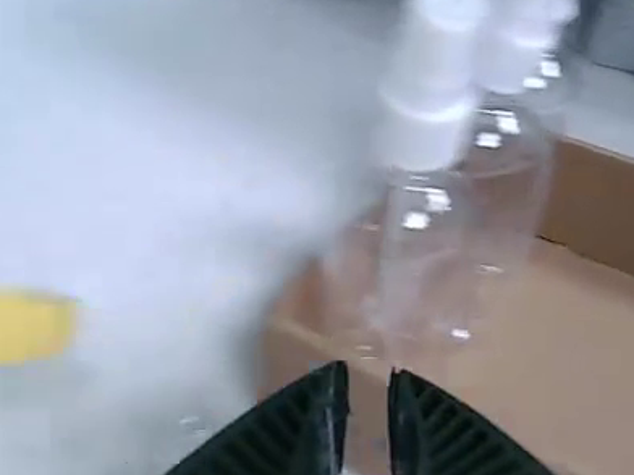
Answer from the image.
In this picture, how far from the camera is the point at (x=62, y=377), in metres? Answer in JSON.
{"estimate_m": 0.256}
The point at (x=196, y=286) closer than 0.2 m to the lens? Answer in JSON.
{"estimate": false}
